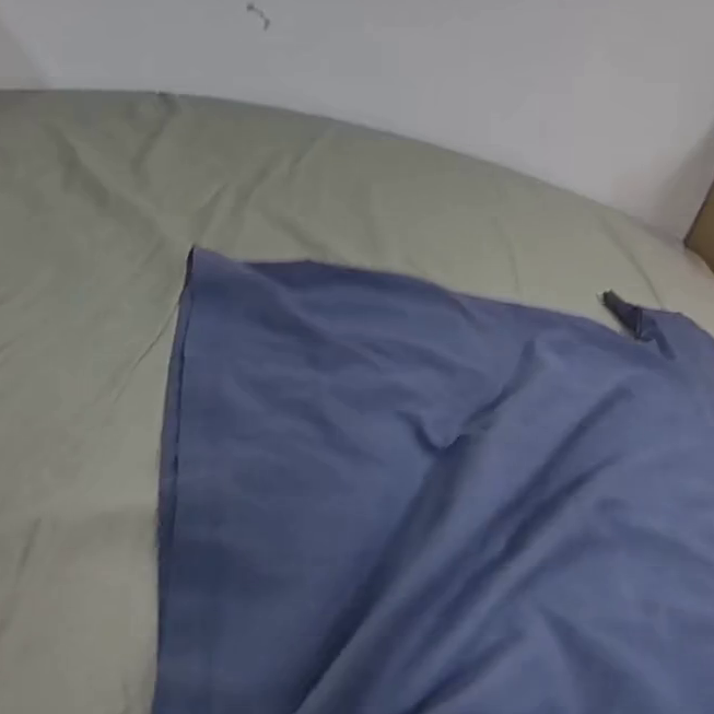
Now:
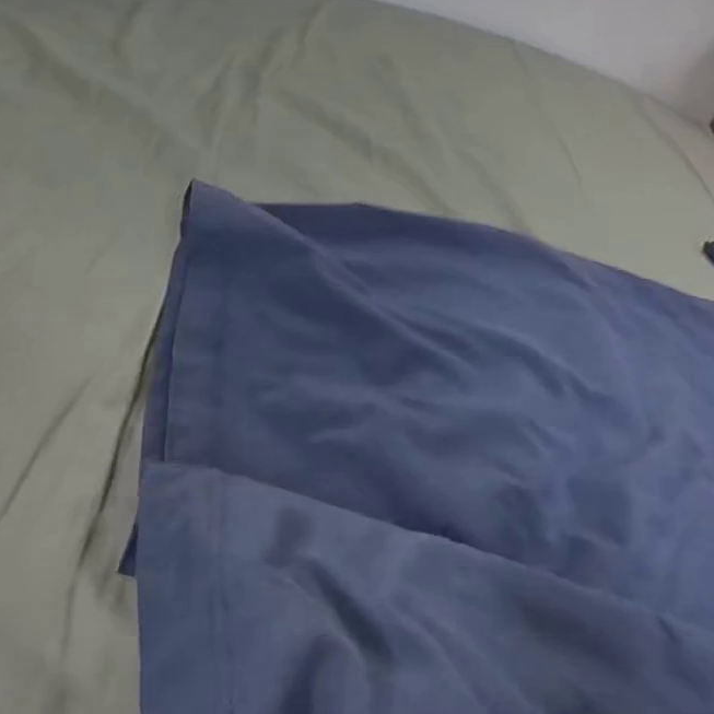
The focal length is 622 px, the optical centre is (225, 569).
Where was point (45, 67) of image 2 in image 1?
[77, 175]
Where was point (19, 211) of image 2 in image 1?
[43, 287]
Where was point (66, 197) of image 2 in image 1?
[80, 280]
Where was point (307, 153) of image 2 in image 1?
[277, 258]
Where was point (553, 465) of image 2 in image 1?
[433, 484]
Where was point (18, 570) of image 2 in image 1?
[8, 519]
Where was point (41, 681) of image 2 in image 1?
[12, 589]
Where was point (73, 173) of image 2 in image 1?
[88, 262]
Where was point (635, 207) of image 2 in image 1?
[572, 306]
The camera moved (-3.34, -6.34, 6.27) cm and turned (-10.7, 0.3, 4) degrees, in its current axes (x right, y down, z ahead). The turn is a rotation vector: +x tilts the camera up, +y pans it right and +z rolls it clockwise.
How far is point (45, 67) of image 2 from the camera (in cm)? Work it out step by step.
In image 1: (77, 175)
Lens distortion: too large to triangulate
Depth ≈ 39.0 cm
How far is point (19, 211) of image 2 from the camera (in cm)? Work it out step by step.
In image 1: (43, 287)
Lens distortion: too large to triangulate
Depth ≈ 28.1 cm
